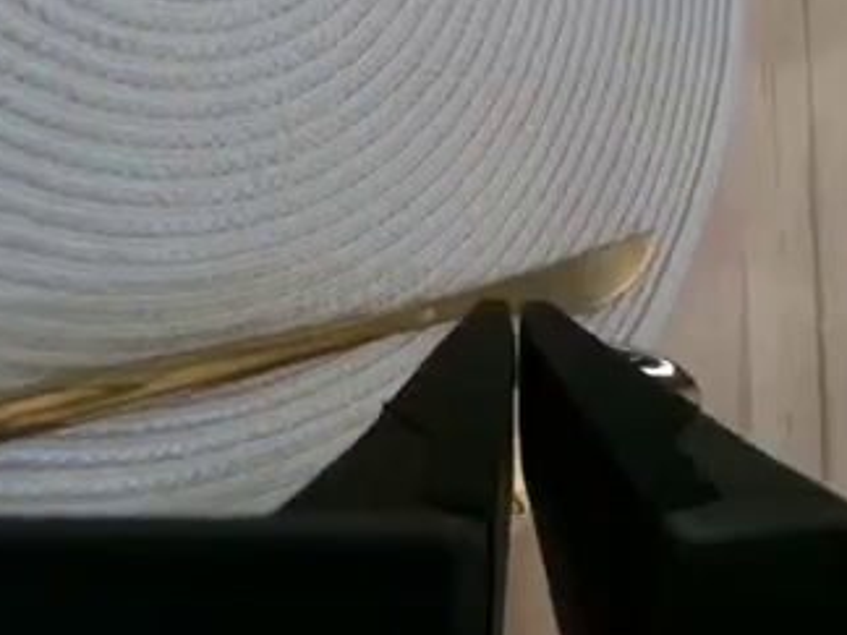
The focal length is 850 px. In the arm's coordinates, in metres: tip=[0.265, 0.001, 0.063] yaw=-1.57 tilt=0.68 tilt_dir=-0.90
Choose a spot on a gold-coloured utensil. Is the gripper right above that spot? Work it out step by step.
Gold-coloured utensil: pixel (74, 403)
Spot straight below the gripper: (282, 302)
Gap right in the picture ≈ -0.041 m
Gap up in the picture ≈ -0.017 m
Picture right, in the arm's axes = (cos(yaw), sin(yaw)) = (cos(-1.57), sin(-1.57)) = (0.001, -1.000)
Picture up, in the arm's axes = (-sin(yaw), cos(yaw)) = (1.000, 0.001)
Move = gap right · picture right + gap up · picture up = -0.041 · (0.001, -1.000) + (-0.017) · (1.000, 0.001) = (-0.017, 0.041) m
Goal = tip + move = (0.265, 0.001) + (-0.017, 0.041) = (0.248, 0.042) m
Distance to move = √((-0.017)² + 0.041²) = 0.044 m
Lined up (within 0.02 m)? 0.044 ≥ 0.02, so no
